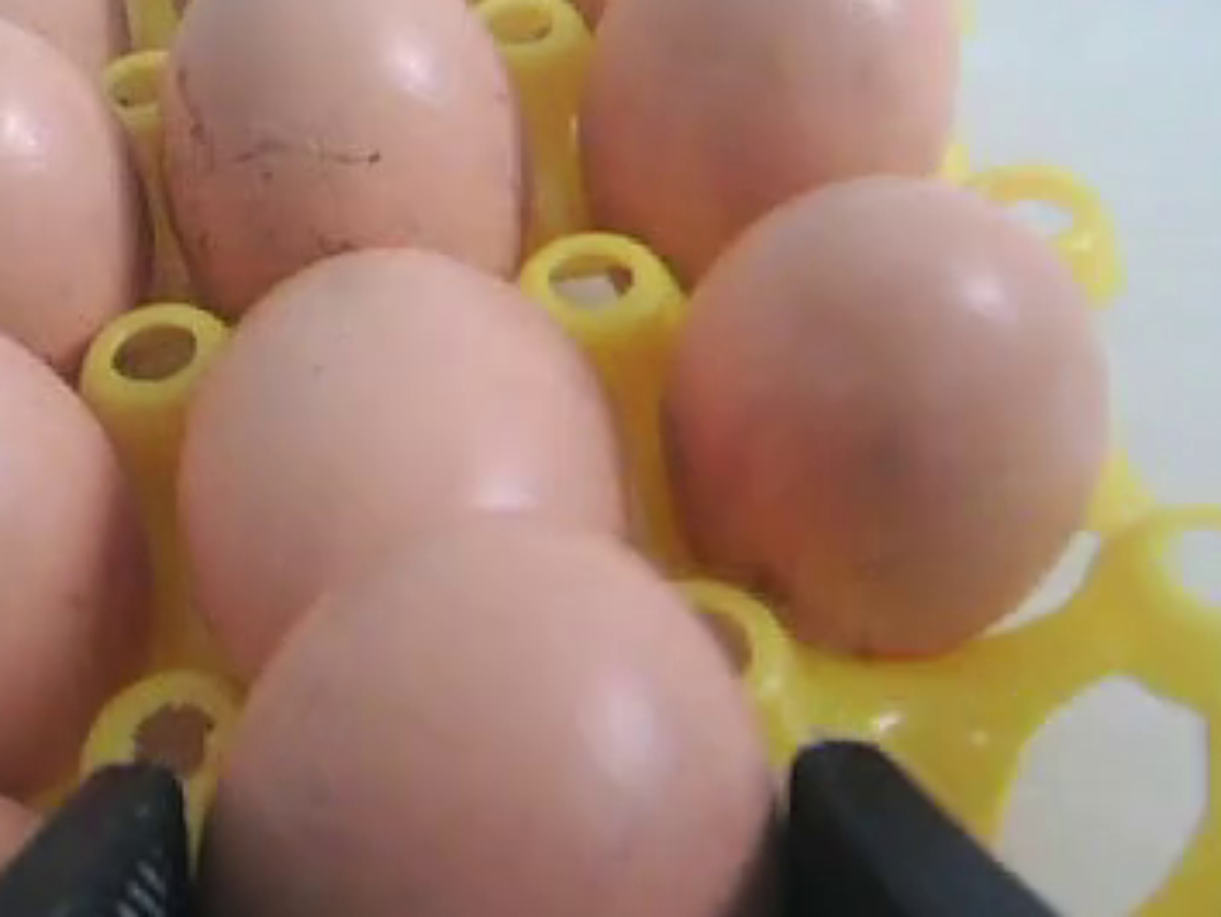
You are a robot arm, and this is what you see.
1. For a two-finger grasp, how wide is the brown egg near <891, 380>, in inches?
Approximately 1.6 inches
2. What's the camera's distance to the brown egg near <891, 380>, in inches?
Approximately 5.9 inches
